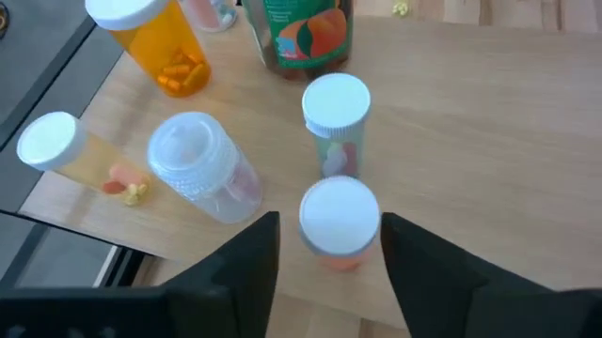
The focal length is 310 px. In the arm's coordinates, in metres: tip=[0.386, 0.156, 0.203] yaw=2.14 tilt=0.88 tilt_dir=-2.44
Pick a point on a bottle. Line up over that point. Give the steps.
Bottle: pixel (340, 223)
Where the gripper would land: (331, 224)
Error right in the picture ≈ 0.004 m
Error up in the picture ≈ -0.005 m
Picture right, in the arm's axes = (cos(yaw), sin(yaw)) = (cos(2.14), sin(2.14)) = (-0.539, 0.842)
Picture up, in the arm's axes = (-sin(yaw), cos(yaw)) = (-0.842, -0.539)
Move = error right * picture right + error up * picture up = 0.004 * (-0.539, 0.842) + (-0.005) * (-0.842, -0.539) = (0.002, 0.006) m
Goal = tip + move = (0.386, 0.156) + (0.002, 0.006) = (0.388, 0.162) m
Distance to move = sqrt(0.002^2 + 0.006^2) = 0.006 m
Lined up to begin with (within 0.02 m)? 0.006 < 0.02, so yes
